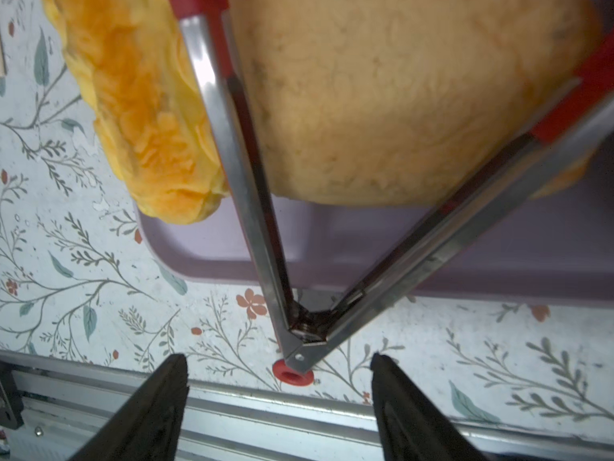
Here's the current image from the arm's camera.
### Suppose the robot wants the long loaf at x=139, y=107 to leave its view as fast as possible. Should it rotate the camera left or right?
[A] right [B] left
A

### Pushing the long loaf at x=139, y=107 away from the toast slice at x=397, y=87: right or left, camera view?
[A] left [B] right
A

